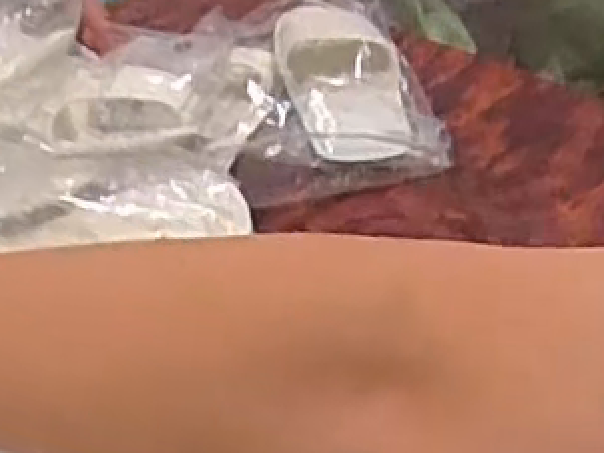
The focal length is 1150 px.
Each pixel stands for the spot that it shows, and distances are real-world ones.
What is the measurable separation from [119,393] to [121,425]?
0.011 metres

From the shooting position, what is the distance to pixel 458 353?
0.318m

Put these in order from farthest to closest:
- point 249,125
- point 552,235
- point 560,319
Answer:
point 249,125 > point 552,235 > point 560,319

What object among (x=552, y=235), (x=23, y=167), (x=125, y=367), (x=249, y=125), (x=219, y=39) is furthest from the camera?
(x=219, y=39)

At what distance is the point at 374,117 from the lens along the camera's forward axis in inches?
34.58

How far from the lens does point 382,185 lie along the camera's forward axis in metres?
0.841

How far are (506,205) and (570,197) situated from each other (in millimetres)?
61

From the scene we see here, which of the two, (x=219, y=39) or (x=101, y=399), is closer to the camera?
(x=101, y=399)

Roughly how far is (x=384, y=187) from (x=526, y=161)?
0.110 m

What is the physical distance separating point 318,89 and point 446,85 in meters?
0.138

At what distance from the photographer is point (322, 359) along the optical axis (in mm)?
339

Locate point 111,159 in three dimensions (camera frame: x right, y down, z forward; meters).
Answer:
(-0.107, -0.038, 0.651)

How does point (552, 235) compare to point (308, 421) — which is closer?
point (308, 421)

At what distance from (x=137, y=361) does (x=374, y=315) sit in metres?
0.085

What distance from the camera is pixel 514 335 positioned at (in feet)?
1.032

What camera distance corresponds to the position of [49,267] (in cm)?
39.0

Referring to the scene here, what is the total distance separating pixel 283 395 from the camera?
0.346 metres

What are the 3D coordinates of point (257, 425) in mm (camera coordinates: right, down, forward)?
(-14, 62, 355)

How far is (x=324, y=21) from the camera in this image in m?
0.991

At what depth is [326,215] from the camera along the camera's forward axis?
821 millimetres

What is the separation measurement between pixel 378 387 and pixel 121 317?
9.5 cm

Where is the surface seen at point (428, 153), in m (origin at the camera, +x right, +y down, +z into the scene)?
(0.095, -0.055, 0.859)

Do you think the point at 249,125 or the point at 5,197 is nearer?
the point at 5,197
